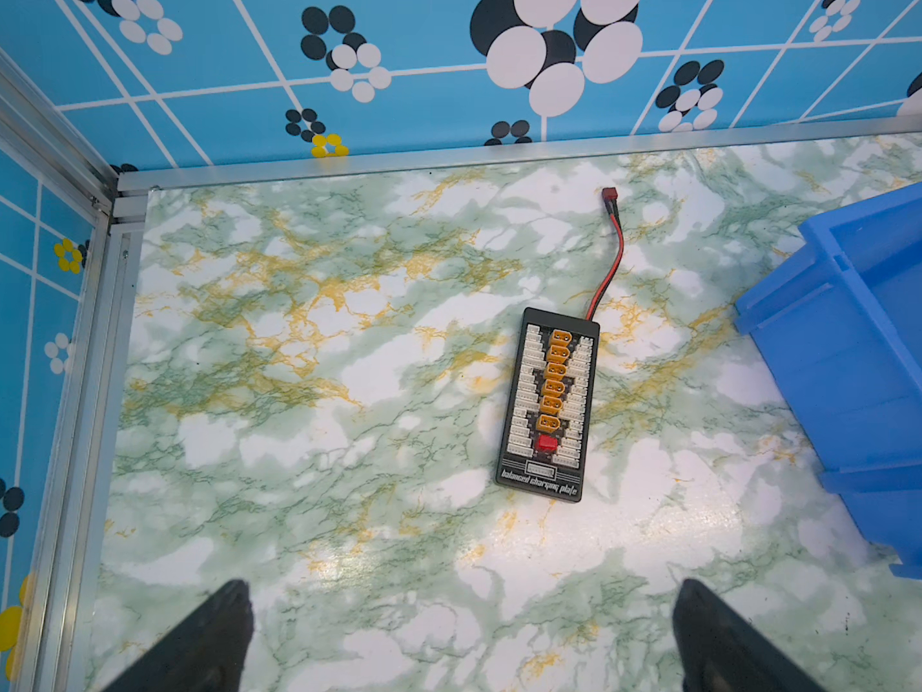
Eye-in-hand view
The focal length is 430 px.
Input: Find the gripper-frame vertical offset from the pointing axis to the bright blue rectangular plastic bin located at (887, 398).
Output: down 67 millimeters
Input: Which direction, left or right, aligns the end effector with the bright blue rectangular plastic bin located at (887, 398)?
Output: right
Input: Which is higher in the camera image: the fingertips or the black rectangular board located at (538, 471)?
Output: the black rectangular board located at (538, 471)
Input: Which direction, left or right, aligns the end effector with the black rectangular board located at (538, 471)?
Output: right
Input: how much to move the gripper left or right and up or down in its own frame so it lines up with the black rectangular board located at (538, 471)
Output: right 68 millimeters and down 135 millimeters
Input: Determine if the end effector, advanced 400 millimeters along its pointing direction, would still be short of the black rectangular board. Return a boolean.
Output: false
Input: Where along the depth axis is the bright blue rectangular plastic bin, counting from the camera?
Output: 293 millimeters
